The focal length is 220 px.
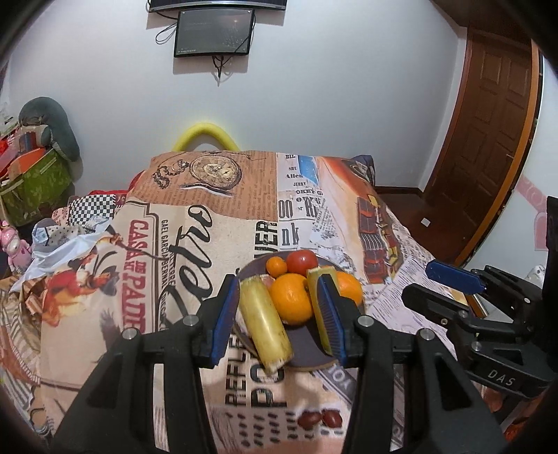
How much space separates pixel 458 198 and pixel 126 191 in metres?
2.348

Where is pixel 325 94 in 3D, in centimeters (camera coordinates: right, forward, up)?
(28.6, 114.8, 81.5)

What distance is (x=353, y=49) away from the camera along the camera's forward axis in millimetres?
958

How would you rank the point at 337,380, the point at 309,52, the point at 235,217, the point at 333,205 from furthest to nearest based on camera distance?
the point at 309,52 > the point at 333,205 > the point at 235,217 > the point at 337,380

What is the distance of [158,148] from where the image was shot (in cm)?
108.4

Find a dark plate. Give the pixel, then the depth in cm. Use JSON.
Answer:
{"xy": [307, 354], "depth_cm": 23.0}

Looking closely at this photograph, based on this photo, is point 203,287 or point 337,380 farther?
point 203,287

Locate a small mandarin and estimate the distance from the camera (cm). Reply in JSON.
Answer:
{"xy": [276, 266], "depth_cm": 30.5}

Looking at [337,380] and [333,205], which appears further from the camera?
[333,205]

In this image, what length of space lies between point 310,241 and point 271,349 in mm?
235

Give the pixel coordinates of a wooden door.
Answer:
(488,139)

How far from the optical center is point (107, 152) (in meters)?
0.951

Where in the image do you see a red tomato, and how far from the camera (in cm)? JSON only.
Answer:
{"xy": [302, 262], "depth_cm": 29.8}

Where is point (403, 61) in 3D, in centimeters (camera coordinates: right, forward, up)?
(90.9, 103.3, 120.5)

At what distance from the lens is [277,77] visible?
101.8 cm

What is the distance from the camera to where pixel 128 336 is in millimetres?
61

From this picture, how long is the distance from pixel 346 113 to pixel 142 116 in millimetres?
1285

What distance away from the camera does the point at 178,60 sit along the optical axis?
2.601 feet

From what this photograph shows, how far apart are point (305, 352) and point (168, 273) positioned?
223mm

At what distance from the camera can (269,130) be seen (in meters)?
1.229

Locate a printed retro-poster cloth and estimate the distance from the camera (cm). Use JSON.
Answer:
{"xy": [195, 223], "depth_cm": 35.8}

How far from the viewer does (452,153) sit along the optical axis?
1.448 m
